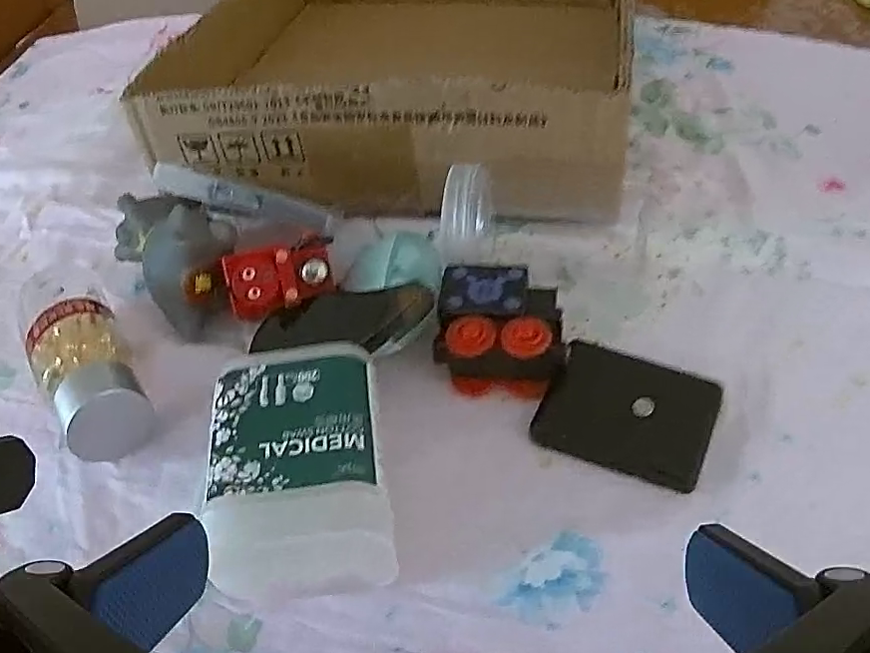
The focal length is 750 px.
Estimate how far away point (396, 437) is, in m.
0.295
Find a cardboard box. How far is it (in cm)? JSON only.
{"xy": [360, 62], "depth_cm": 46.6}
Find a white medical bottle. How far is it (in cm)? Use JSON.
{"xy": [293, 504], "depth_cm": 23.3}
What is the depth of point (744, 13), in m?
0.518
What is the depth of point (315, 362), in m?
0.269
